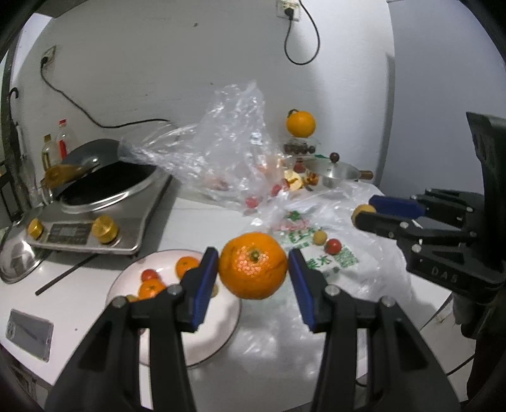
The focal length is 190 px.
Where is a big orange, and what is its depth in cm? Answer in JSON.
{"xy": [253, 265], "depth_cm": 10.4}
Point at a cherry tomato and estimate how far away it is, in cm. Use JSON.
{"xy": [334, 246], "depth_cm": 29.9}
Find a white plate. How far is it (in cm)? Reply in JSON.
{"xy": [218, 333], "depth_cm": 18.1}
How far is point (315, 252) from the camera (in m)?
0.316
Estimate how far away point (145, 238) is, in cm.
33.2
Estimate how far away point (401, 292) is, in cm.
21.2
